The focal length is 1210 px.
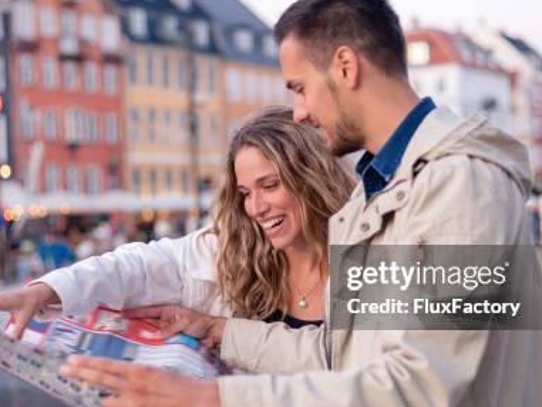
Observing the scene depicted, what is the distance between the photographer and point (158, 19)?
2370 inches

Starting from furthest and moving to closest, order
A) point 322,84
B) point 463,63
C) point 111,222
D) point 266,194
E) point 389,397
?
point 463,63
point 111,222
point 266,194
point 322,84
point 389,397

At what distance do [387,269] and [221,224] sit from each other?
53.5 inches

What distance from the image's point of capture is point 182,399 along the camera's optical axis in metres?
1.81

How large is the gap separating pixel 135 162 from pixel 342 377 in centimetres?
5734

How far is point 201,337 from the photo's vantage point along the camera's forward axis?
9.40 ft

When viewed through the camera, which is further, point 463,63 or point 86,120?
point 463,63

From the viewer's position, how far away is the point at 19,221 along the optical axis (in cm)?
4412

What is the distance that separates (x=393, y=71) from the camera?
6.98 ft

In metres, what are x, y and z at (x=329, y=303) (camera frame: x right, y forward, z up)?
(0.11, 2.19, -0.18)

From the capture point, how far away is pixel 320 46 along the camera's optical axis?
6.96 feet

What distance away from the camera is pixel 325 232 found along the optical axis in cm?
324

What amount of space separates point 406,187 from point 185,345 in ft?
2.85

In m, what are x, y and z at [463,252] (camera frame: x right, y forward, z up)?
(0.29, 1.86, -0.07)

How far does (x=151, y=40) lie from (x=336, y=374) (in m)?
58.5

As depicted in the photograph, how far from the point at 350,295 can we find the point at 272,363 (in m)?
0.63

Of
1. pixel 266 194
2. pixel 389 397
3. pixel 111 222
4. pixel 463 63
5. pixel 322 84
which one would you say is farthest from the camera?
pixel 463 63

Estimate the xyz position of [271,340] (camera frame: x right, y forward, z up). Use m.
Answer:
(0.00, 2.72, -0.31)

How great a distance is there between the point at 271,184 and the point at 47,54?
51513 millimetres

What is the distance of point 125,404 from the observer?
1826 millimetres

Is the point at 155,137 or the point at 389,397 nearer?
the point at 389,397

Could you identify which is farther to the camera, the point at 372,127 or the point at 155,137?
the point at 155,137

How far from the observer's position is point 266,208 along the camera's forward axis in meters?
3.15
